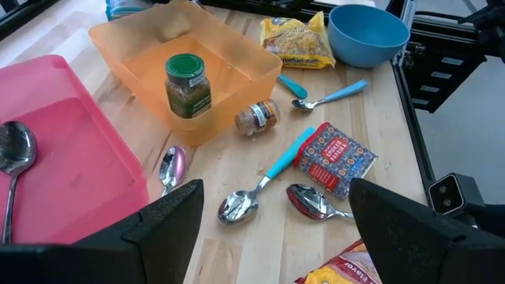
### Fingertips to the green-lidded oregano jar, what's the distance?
21.4cm

